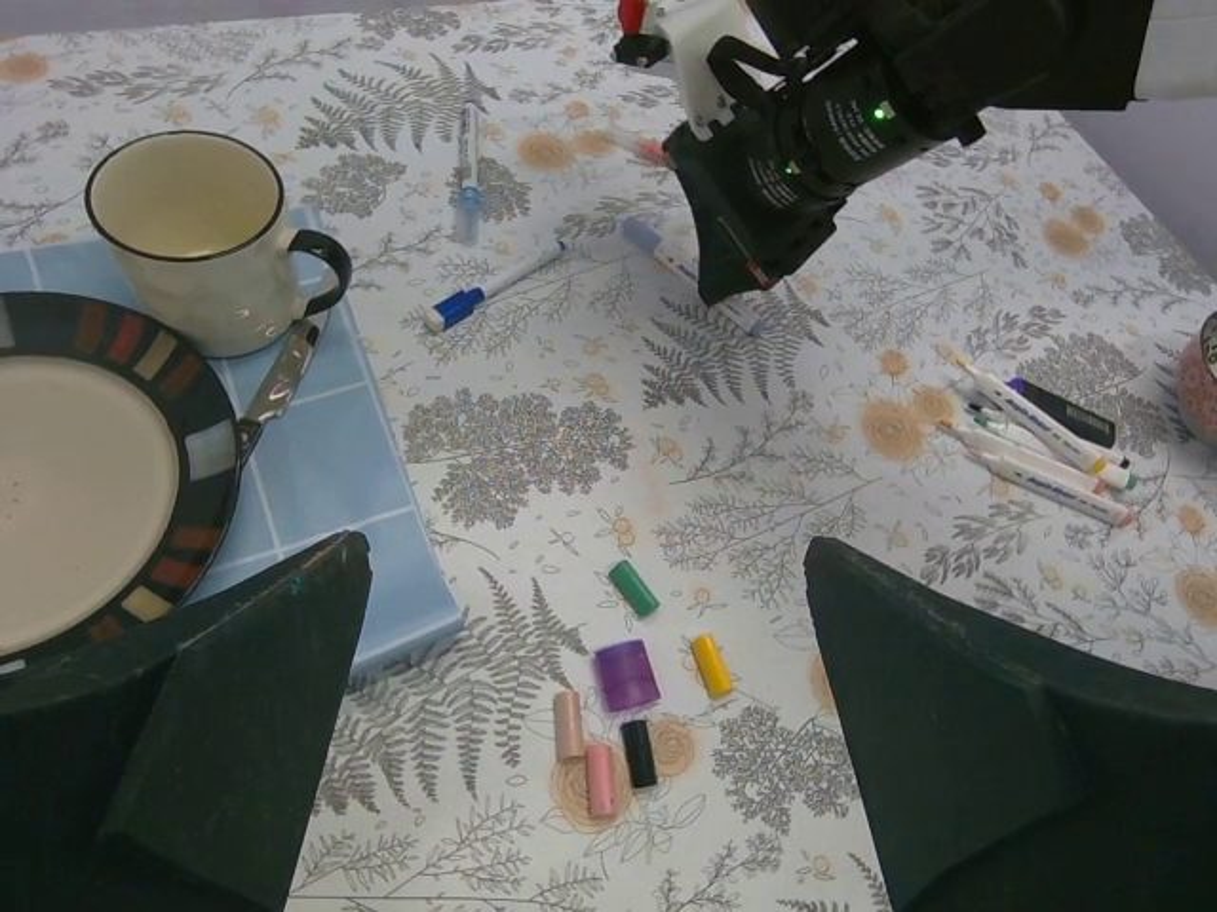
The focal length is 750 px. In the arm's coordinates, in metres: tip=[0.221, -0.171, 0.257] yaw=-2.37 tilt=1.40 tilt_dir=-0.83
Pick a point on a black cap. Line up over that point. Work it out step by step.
Black cap: pixel (636, 736)
Spot straight below the gripper: (489, 746)
Error right in the picture ~ 0.069 m
Error up in the picture ~ 0.007 m
Picture right, in the arm's axes = (cos(yaw), sin(yaw)) = (cos(-2.37), sin(-2.37)) = (-0.717, -0.697)
Picture up, in the arm's axes = (-sin(yaw), cos(yaw)) = (0.697, -0.717)
Move = error right * picture right + error up * picture up = 0.069 * (-0.717, -0.697) + 0.007 * (0.697, -0.717) = (-0.045, -0.053) m
Target = tip + move = (0.221, -0.171) + (-0.045, -0.053) = (0.176, -0.224) m
Distance to move = sqrt((-0.045)**2 + (-0.053)**2) = 0.070 m
Lined up to begin with (within 0.02 m)? 0.070 >= 0.02, so no
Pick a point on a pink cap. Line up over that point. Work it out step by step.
Pink cap: pixel (601, 779)
Spot straight below the gripper: (489, 746)
Error right in the picture ~ 0.052 m
Error up in the picture ~ -0.014 m
Picture right, in the arm's axes = (cos(yaw), sin(yaw)) = (cos(-2.37), sin(-2.37)) = (-0.717, -0.697)
Picture up, in the arm's axes = (-sin(yaw), cos(yaw)) = (0.697, -0.717)
Move = error right * picture right + error up * picture up = 0.052 * (-0.717, -0.697) + (-0.014) * (0.697, -0.717) = (-0.047, -0.026) m
Target = tip + move = (0.221, -0.171) + (-0.047, -0.026) = (0.174, -0.197) m
Distance to move = sqrt((-0.047)**2 + (-0.026)**2) = 0.054 m
Lined up to begin with (within 0.02 m)? 0.054 >= 0.02, so no
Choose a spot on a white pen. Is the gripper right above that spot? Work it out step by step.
White pen: pixel (1003, 466)
Spot straight below the gripper: (489, 746)
Error right in the picture ~ 0.310 m
Error up in the picture ~ 0.178 m
Picture right, in the arm's axes = (cos(yaw), sin(yaw)) = (cos(-2.37), sin(-2.37)) = (-0.717, -0.697)
Picture up, in the arm's axes = (-sin(yaw), cos(yaw)) = (0.697, -0.717)
Move = error right * picture right + error up * picture up = 0.310 * (-0.717, -0.697) + 0.178 * (0.697, -0.717) = (-0.098, -0.344) m
Target = tip + move = (0.221, -0.171) + (-0.098, -0.344) = (0.123, -0.515) m
Distance to move = sqrt((-0.098)**2 + (-0.344)**2) = 0.358 m
Lined up (within 0.02 m)? 0.358 >= 0.02, so no
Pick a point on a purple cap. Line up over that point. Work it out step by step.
Purple cap: pixel (622, 665)
Spot straight below the gripper: (489, 746)
Error right in the picture ~ 0.061 m
Error up in the picture ~ 0.038 m
Picture right, in the arm's axes = (cos(yaw), sin(yaw)) = (cos(-2.37), sin(-2.37)) = (-0.717, -0.697)
Picture up, in the arm's axes = (-sin(yaw), cos(yaw)) = (0.697, -0.717)
Move = error right * picture right + error up * picture up = 0.061 * (-0.717, -0.697) + 0.038 * (0.697, -0.717) = (-0.017, -0.070) m
Target = tip + move = (0.221, -0.171) + (-0.017, -0.070) = (0.204, -0.241) m
Distance to move = sqrt((-0.017)**2 + (-0.070)**2) = 0.072 m
Lined up to begin with (within 0.02 m)? 0.072 >= 0.02, so no
